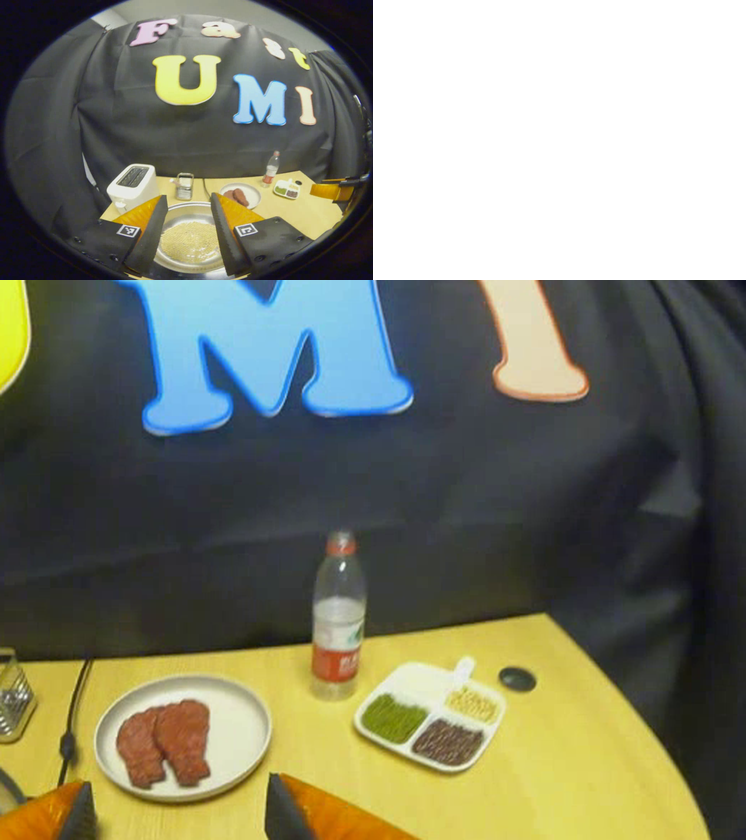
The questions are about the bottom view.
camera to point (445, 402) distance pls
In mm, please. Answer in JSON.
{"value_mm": 617}
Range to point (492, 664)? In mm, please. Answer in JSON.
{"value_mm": 668}
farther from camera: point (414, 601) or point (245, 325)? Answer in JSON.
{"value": "point (414, 601)"}
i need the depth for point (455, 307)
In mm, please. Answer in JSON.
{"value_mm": 577}
